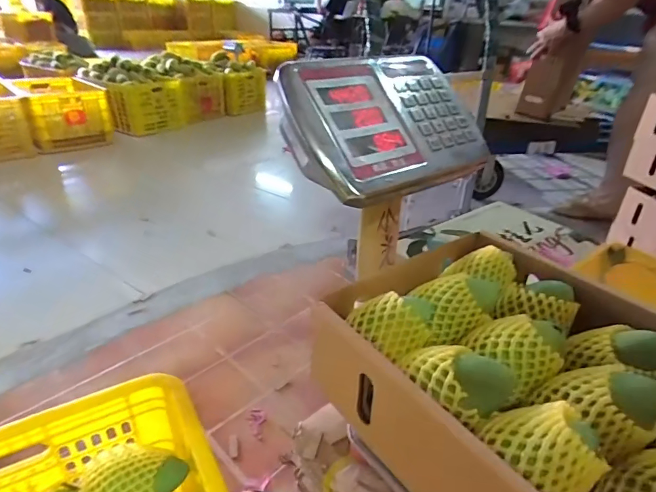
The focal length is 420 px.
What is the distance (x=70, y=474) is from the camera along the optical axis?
0.516m

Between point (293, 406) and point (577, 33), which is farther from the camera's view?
point (577, 33)

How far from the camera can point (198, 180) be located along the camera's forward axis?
60.13 inches

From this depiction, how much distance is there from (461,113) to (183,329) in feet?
2.788

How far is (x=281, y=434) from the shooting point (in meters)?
0.819

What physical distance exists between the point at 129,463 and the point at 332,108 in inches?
18.14

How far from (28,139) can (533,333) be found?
2392mm

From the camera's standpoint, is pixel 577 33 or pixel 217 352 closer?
pixel 217 352

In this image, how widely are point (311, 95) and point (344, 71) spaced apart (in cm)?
6.3

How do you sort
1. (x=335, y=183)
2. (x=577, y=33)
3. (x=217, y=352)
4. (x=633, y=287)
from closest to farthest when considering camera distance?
(x=335, y=183) → (x=633, y=287) → (x=217, y=352) → (x=577, y=33)

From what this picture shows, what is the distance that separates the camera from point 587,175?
2121 millimetres

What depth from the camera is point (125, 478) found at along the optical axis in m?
0.479

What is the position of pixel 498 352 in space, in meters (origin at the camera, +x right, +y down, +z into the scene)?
(0.155, 0.097, 0.383)

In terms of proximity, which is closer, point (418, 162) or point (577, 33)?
point (418, 162)

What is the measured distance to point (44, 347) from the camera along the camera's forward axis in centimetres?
100.7

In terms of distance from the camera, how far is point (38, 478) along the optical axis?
0.498m

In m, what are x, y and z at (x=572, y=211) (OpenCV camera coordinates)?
(1.010, -0.141, 1.731)

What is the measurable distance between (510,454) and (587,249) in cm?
74.8

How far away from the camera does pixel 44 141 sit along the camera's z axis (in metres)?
2.069

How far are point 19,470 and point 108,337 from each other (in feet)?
2.019

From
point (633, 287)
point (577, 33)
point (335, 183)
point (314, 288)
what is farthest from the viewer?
point (577, 33)

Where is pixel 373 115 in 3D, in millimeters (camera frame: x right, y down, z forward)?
(47, -136, 439)

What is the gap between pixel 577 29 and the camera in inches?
57.79
